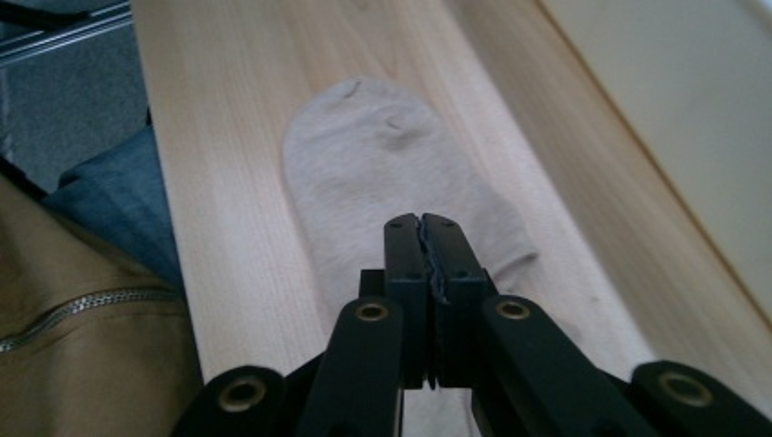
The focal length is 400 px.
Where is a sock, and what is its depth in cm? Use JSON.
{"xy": [379, 166], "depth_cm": 18.7}
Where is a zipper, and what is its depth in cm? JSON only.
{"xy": [101, 299], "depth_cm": 19.9}
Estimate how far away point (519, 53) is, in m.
0.20
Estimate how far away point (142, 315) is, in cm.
20.2
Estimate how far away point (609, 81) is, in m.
0.18
